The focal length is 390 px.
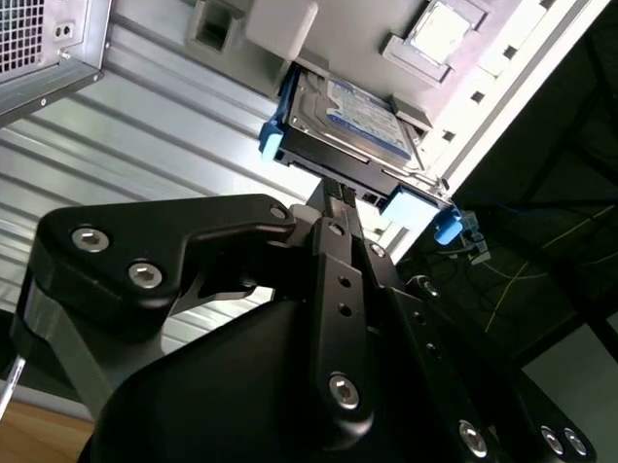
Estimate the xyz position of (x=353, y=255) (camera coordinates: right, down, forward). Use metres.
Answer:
(0.015, 0.008, 0.127)

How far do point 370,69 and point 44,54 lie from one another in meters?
0.238

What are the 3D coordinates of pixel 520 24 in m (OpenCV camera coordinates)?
(0.165, -0.162, 0.298)

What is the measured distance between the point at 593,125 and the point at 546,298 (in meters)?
0.711

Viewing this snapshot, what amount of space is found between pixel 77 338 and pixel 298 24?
160 mm

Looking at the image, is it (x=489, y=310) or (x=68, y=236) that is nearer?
(x=68, y=236)

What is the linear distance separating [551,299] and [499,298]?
8.11 inches

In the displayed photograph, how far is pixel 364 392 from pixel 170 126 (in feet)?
1.127

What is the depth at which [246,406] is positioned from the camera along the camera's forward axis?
0.063 metres

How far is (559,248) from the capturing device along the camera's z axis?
139.6cm

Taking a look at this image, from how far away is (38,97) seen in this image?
0.252 meters

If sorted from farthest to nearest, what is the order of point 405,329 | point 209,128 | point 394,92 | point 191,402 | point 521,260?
point 521,260 → point 209,128 → point 394,92 → point 405,329 → point 191,402

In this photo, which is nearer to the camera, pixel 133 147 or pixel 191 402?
pixel 191 402

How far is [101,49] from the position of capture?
0.308 metres

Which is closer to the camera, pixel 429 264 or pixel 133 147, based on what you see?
pixel 133 147

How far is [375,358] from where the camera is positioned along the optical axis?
8.7 centimetres

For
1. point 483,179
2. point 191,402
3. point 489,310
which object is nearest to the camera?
point 191,402

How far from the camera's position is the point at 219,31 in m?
0.287

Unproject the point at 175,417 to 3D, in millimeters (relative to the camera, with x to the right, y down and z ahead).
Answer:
(-20, 27, 56)

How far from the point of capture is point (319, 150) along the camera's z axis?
0.646ft

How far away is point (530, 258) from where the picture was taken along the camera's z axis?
4.684ft

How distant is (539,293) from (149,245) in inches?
68.83

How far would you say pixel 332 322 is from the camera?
79 mm
